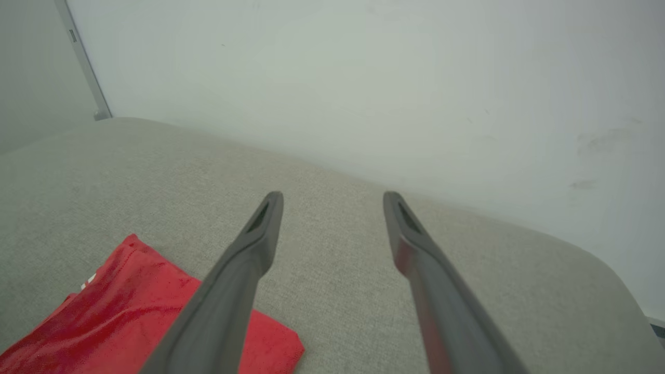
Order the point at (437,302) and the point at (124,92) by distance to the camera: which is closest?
point at (437,302)

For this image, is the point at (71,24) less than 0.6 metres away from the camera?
No

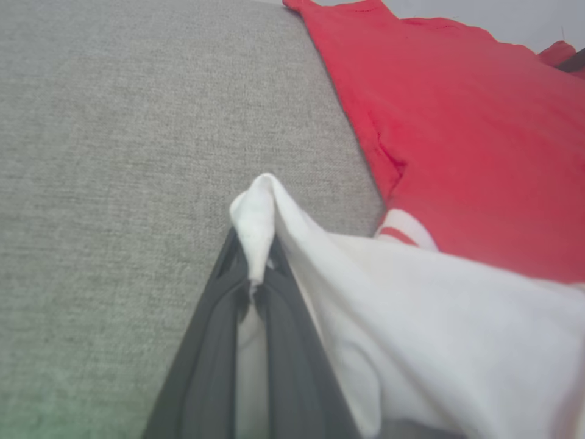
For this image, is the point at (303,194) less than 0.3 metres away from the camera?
Yes

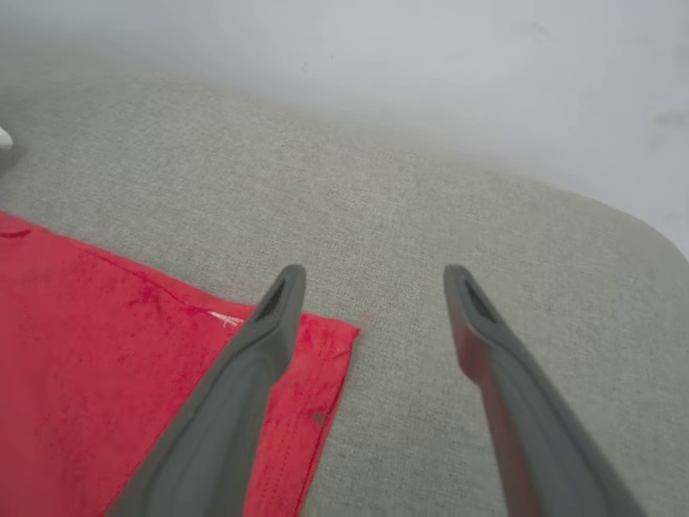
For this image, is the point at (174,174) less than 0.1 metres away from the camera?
No

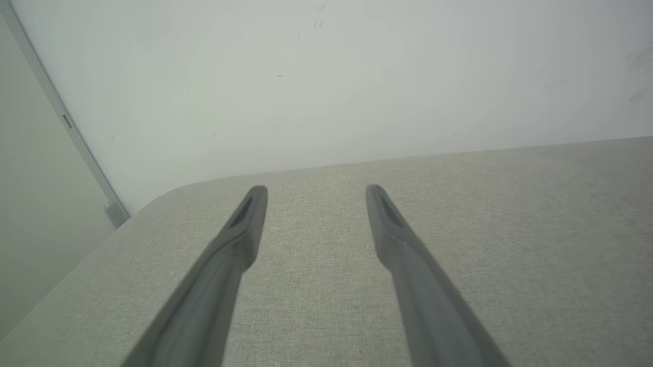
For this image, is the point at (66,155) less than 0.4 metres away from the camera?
No

